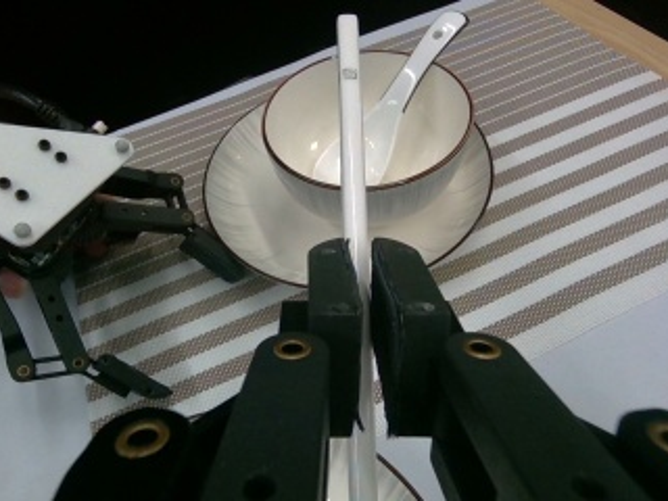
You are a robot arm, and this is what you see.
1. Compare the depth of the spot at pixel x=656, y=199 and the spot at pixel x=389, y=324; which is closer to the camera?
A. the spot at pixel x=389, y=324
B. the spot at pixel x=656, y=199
A
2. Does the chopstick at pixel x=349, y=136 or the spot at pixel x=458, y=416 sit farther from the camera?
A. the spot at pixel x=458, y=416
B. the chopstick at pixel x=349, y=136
B
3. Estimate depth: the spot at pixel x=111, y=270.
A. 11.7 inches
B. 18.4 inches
A
